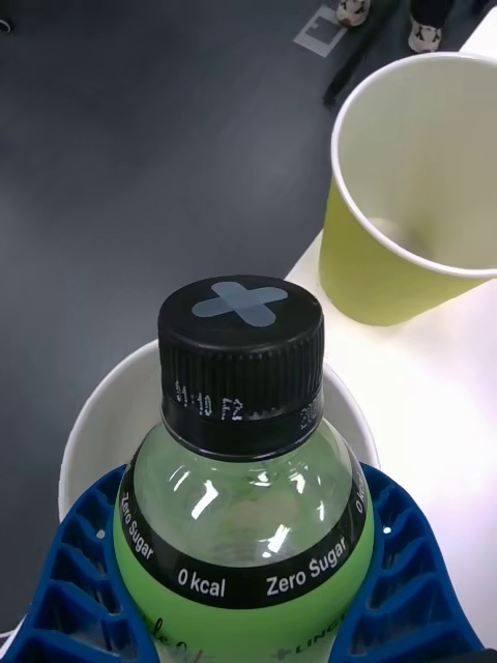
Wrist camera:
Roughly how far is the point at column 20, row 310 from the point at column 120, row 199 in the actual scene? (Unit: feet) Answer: 1.7 feet
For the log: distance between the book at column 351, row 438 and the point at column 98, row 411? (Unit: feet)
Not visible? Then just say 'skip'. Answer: skip
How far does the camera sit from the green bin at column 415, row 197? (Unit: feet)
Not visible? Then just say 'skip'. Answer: 1.6 feet
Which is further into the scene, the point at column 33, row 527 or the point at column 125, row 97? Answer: the point at column 125, row 97
